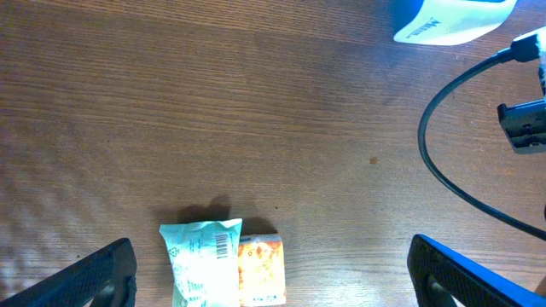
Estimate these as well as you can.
Compared with the teal packet, the jaws are further to the right in the image.
Looking at the barcode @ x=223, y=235, you'd find the gripper off to the right in this shot.
